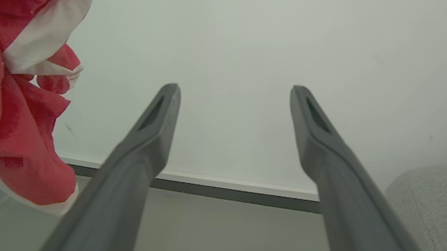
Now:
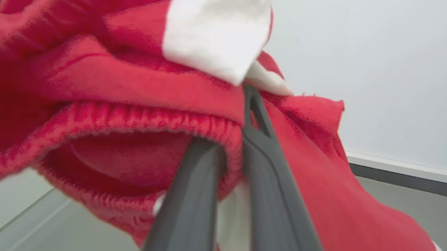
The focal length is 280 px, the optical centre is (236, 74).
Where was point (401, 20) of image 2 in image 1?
[258, 73]
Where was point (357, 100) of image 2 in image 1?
[227, 137]
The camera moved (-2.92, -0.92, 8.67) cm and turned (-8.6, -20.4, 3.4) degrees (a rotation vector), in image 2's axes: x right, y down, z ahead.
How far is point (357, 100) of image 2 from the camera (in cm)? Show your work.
In image 1: (227, 137)
Lens distortion: small
With the camera's turn undone = (227, 137) rotated by (8.6, 20.4, -3.4) degrees = (332, 93)
Shift in x = 332 - 357 = -25 px
Pixels from centre = 332 - 236 = 96 px
Depth = (focal length * move right - pixels from centre * move ahead) / shift = (280 * (-2.92) - 96 * 8.67) / (-25) = (-817.6 - 832.32) / (-25) = -1649.92 / (-25) = 66.0 cm
